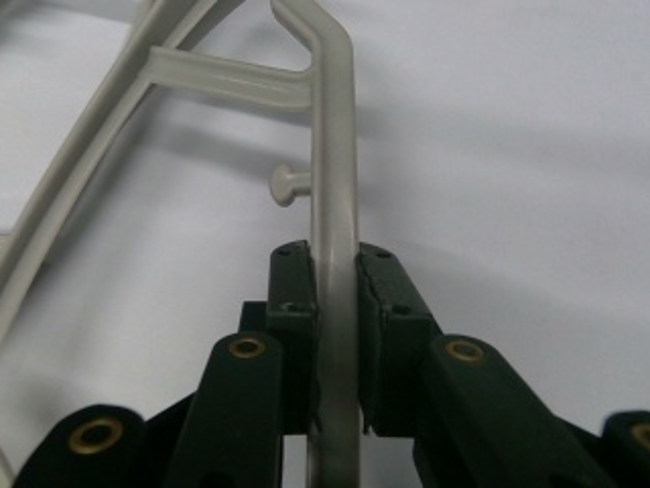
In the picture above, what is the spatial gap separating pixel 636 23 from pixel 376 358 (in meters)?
0.15

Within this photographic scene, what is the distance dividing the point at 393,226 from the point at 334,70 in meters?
0.05

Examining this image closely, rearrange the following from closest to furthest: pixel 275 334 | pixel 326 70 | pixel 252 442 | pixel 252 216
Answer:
pixel 252 442, pixel 275 334, pixel 326 70, pixel 252 216

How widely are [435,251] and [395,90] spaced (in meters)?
0.06

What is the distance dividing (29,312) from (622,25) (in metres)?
0.21

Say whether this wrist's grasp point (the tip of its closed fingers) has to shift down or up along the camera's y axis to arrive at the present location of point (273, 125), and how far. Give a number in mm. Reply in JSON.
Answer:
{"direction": "up", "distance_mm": 45}

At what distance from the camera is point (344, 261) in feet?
0.30

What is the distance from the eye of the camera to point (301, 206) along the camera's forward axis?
0.403 feet

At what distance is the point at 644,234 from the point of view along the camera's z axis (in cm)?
13.1

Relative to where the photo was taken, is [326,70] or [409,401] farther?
[326,70]

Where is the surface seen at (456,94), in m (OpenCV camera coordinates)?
(0.042, -0.048, 0.147)

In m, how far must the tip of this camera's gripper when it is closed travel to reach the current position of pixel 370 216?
0.03

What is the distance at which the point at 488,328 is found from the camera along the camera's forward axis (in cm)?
12.3

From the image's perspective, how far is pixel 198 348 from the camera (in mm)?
121

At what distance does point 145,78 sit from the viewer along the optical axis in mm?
127

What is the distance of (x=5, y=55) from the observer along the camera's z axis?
0.504 feet

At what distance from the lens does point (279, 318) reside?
7.0 cm

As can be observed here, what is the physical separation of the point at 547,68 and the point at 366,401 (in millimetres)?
128

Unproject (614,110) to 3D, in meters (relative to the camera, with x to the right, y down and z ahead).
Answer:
(0.089, -0.041, 0.144)

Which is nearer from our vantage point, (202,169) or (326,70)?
(326,70)

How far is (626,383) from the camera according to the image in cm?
11.9

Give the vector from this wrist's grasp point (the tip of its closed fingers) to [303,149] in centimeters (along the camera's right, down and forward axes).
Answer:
(-0.5, -3.5, 2.1)

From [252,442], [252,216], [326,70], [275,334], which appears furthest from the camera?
[252,216]

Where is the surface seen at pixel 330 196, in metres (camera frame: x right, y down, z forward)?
(0.001, -0.010, 0.096)

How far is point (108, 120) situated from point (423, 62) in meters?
0.10

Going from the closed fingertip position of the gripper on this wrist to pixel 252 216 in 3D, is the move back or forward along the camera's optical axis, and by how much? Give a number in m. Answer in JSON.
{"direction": "forward", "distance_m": 0.021}

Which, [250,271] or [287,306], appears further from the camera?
[250,271]
